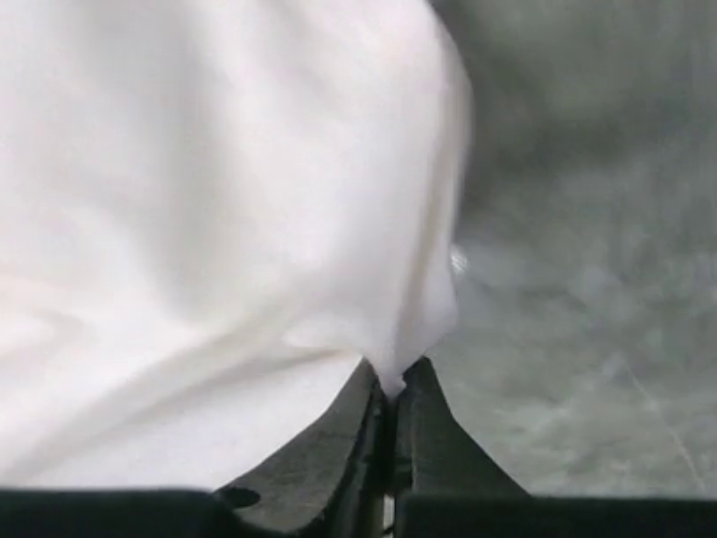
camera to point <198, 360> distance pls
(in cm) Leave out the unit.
23.7

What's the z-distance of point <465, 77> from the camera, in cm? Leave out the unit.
19.6

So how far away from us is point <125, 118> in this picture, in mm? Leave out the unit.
217

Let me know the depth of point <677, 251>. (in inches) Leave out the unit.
7.9

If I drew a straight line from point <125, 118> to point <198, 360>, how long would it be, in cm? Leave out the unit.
8.1

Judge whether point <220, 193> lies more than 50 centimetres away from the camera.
no

